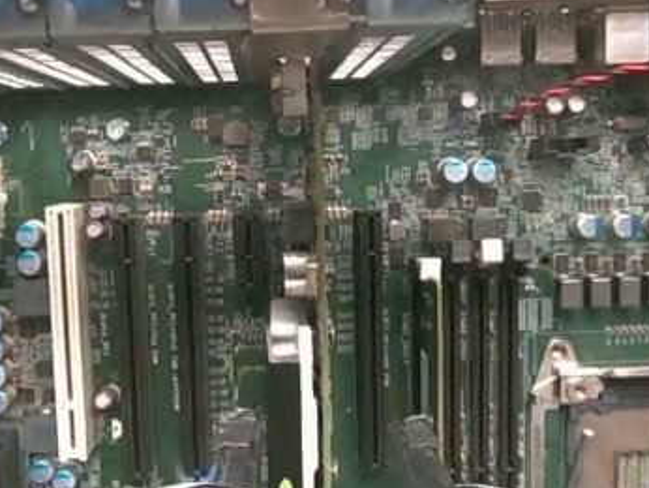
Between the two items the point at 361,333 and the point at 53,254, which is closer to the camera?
the point at 53,254

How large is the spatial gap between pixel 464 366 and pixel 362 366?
3.6cm

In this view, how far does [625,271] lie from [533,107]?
6.7 centimetres

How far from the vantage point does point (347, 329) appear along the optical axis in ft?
0.852

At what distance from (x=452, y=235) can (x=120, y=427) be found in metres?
0.133

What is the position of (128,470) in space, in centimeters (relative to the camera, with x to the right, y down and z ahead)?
(-6.9, 8.0, 26.0)

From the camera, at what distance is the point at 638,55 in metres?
0.230

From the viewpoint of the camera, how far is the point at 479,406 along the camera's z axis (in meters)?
0.264

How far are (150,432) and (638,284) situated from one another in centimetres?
17.7

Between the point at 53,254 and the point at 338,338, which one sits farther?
the point at 338,338

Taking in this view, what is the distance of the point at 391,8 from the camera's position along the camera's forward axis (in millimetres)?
143

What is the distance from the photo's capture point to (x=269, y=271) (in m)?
0.256

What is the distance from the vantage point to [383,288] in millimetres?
253

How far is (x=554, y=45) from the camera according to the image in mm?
240

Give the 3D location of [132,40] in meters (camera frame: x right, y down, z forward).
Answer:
(-0.040, -0.042, 0.148)

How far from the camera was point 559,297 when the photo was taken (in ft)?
0.856

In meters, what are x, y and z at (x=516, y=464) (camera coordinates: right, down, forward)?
(0.068, 0.078, 0.269)

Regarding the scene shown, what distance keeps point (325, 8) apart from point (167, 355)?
0.505 feet

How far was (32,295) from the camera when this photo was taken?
9.66 inches

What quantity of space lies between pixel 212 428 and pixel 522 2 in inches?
6.84
